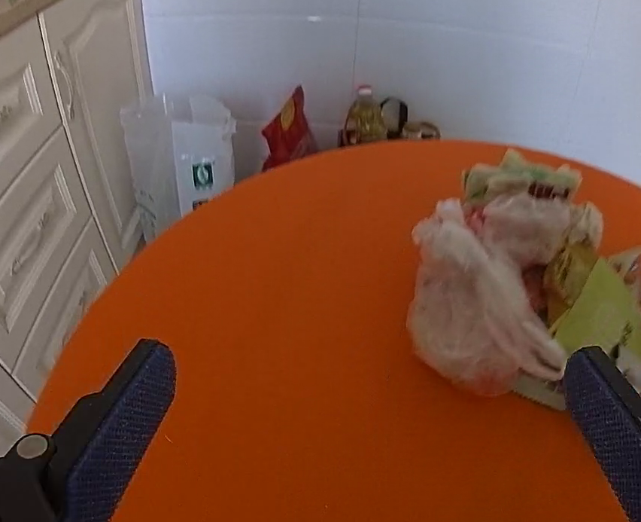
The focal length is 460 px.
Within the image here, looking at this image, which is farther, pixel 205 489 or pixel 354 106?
pixel 354 106

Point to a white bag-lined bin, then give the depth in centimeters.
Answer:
(186, 154), 98.6 centimeters

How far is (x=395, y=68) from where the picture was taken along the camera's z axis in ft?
3.527

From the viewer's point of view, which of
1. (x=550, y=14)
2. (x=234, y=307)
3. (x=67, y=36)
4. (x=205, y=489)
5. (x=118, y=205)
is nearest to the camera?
(x=205, y=489)

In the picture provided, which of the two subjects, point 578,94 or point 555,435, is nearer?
point 555,435

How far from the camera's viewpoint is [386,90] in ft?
3.671

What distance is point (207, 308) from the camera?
0.320m

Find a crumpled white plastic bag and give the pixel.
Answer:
[472, 297]

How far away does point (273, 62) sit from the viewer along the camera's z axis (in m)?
1.082

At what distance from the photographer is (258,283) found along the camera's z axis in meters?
0.339

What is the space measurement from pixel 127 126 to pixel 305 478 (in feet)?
3.134

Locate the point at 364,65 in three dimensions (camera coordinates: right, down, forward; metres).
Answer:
(0.102, -0.471, 1.073)

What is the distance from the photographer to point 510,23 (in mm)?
958

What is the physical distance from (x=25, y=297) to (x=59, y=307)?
0.429 feet

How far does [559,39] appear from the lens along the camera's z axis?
97.0 centimetres

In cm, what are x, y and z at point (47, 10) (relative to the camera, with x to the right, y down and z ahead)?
(-50.8, -42.6, 66.3)

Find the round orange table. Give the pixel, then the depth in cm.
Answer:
(336, 516), 22.9 cm

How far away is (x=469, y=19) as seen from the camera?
0.963 m

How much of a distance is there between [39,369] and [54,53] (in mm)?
619

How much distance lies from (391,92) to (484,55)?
253mm
